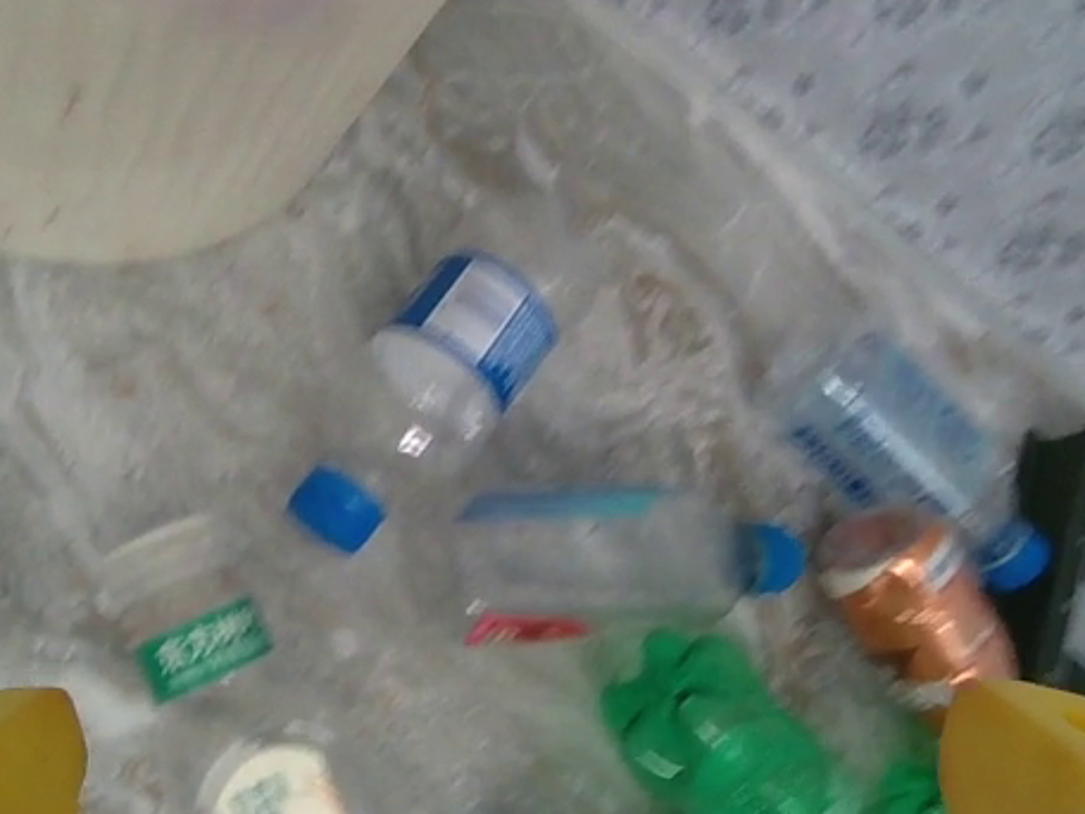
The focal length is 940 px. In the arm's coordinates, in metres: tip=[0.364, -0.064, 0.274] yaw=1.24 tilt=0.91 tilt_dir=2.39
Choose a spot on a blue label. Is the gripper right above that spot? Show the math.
Blue label: at (474, 308)
Where the gripper would land: (149, 733)
Error right in the image ≈ 0.085 m
Error up in the image ≈ 0.144 m
Image right, in the arm's axes = (cos(yaw), sin(yaw)) = (cos(1.24), sin(1.24)) = (0.325, 0.946)
Image up, in the arm's axes = (-sin(yaw), cos(yaw)) = (-0.946, 0.325)
Move = error right · image right + error up · image up = 0.085 · (0.325, 0.946) + 0.144 · (-0.946, 0.325) = (-0.109, 0.127) m
New position = tip + move = (0.364, -0.064) + (-0.109, 0.127) = (0.255, 0.063) m
Distance to move = √((-0.109)² + 0.127²) = 0.167 m
Lined up (within 0.02 m)? 0.167 ≥ 0.02, so no
